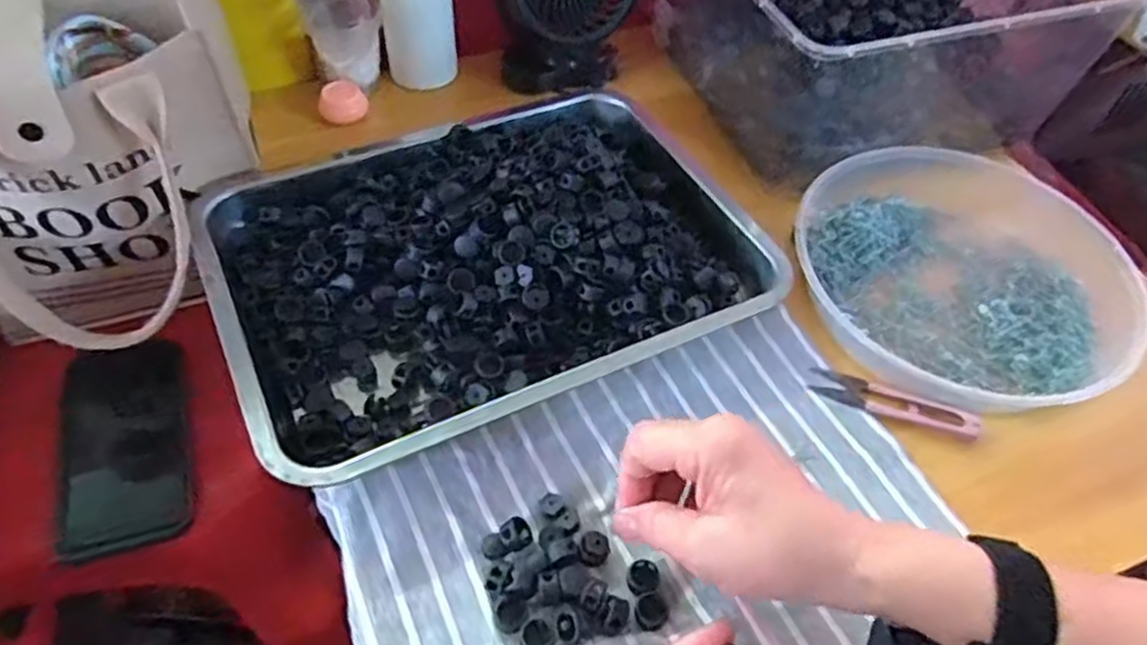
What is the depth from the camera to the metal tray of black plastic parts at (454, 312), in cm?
51.6
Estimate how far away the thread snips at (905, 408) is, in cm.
48.2
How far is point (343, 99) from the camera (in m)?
0.62
